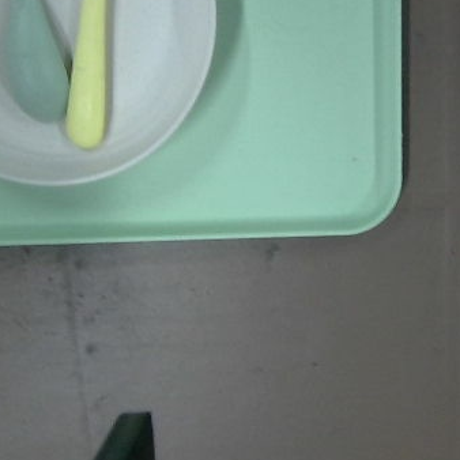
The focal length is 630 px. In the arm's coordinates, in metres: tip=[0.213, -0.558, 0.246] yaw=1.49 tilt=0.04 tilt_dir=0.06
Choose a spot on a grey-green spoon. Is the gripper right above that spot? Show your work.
Grey-green spoon: pixel (37, 75)
Where the gripper would land: (315, 239)
Offset right in the picture ≈ -0.161 m
Offset up in the picture ≈ 0.103 m
Picture right, in the arm's axes = (cos(yaw), sin(yaw)) = (cos(1.49), sin(1.49)) = (0.081, 0.997)
Picture up, in the arm's axes = (-sin(yaw), cos(yaw)) = (-0.997, 0.081)
Move = offset right * picture right + offset up * picture up = -0.161 * (0.081, 0.997) + 0.103 * (-0.997, 0.081) = (-0.116, -0.152) m
New position = tip + move = (0.213, -0.558) + (-0.116, -0.152) = (0.097, -0.710) m
Distance to move = sqrt((-0.116)^2 + (-0.152)^2) = 0.191 m
Lined up (within 0.02 m)? 0.191 >= 0.02, so no
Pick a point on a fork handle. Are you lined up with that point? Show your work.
Fork handle: pixel (89, 94)
Where the gripper would land: (315, 239)
Offset right in the picture ≈ -0.131 m
Offset up in the picture ≈ 0.091 m
Picture right, in the arm's axes = (cos(yaw), sin(yaw)) = (cos(1.49), sin(1.49)) = (0.081, 0.997)
Picture up, in the arm's axes = (-sin(yaw), cos(yaw)) = (-0.997, 0.081)
Move = offset right * picture right + offset up * picture up = -0.131 * (0.081, 0.997) + 0.091 * (-0.997, 0.081) = (-0.101, -0.123) m
New position = tip + move = (0.213, -0.558) + (-0.101, -0.123) = (0.112, -0.681) m
Distance to move = sqrt((-0.101)^2 + (-0.123)^2) = 0.159 m
Lined up (within 0.02 m)? 0.159 >= 0.02, so no
